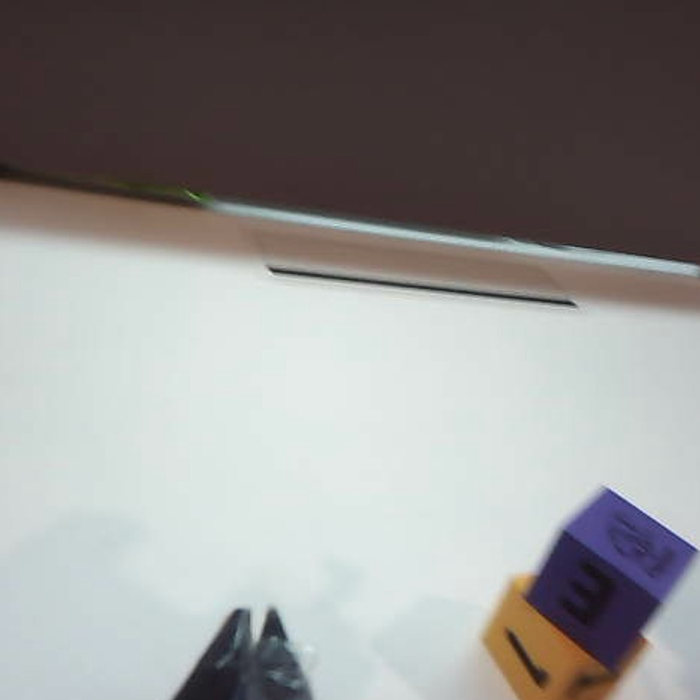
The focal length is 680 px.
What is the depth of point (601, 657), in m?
0.325
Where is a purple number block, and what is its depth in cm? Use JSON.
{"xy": [616, 563], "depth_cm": 31.0}
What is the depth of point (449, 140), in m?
0.778
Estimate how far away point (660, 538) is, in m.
0.331
